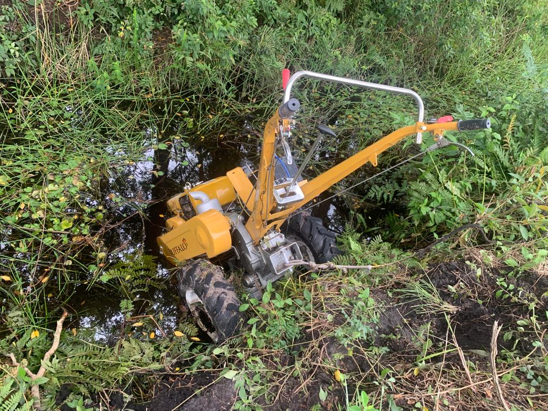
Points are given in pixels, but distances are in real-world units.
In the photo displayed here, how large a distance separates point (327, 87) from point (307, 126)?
89cm

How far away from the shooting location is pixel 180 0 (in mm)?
3836

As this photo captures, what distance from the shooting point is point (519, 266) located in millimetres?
2494

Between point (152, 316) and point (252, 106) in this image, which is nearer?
point (152, 316)

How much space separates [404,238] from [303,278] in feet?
4.20

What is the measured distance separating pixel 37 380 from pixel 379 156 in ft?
13.2

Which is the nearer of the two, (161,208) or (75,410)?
(75,410)

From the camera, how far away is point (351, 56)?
513 centimetres

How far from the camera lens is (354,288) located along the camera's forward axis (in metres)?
2.73

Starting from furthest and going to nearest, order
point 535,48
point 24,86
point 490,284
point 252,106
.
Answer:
point 535,48 → point 252,106 → point 24,86 → point 490,284

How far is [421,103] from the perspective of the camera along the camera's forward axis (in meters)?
2.10

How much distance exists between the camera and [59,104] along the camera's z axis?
3.75m

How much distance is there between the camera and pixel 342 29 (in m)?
5.06

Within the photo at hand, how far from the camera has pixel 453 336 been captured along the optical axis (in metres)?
2.22

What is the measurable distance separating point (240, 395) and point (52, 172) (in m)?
2.83

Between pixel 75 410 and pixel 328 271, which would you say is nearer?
pixel 75 410

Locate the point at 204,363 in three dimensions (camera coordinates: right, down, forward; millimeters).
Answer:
(-509, 1153, 2439)

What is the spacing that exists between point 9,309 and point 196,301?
4.73ft

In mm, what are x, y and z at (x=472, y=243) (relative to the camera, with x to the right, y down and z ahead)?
(1749, 333, 2951)

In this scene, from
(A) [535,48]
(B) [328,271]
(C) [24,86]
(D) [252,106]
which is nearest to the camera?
(B) [328,271]

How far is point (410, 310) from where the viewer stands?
99.5 inches

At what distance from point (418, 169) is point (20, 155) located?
416 cm

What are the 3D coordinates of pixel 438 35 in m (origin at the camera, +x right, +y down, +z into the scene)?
(2.59, -2.68, 5.27)
